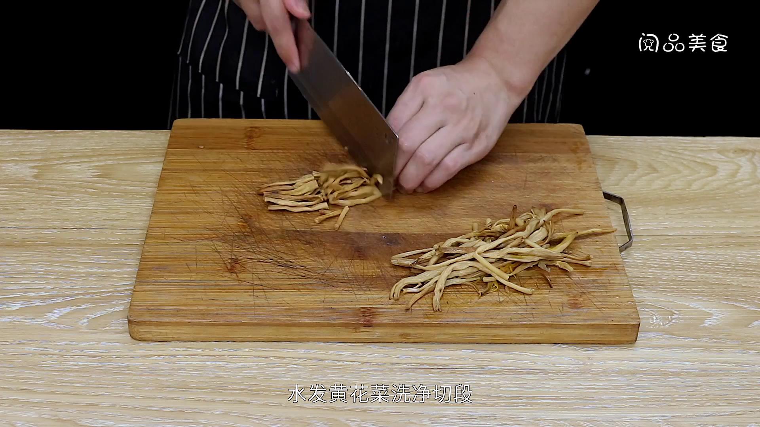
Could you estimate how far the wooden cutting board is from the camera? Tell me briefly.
About 95.3 centimetres from the camera.
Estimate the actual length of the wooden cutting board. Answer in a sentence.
I'd guess 37.9 centimetres.
